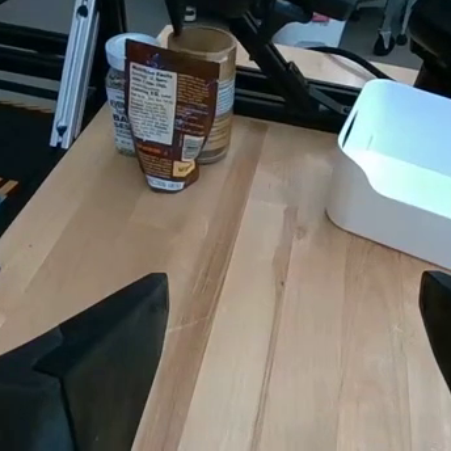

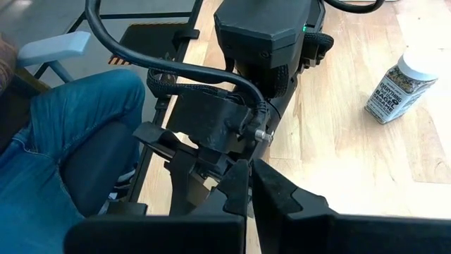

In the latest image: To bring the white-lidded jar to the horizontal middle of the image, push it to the left.
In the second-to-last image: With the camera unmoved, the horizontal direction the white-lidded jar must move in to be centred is right.
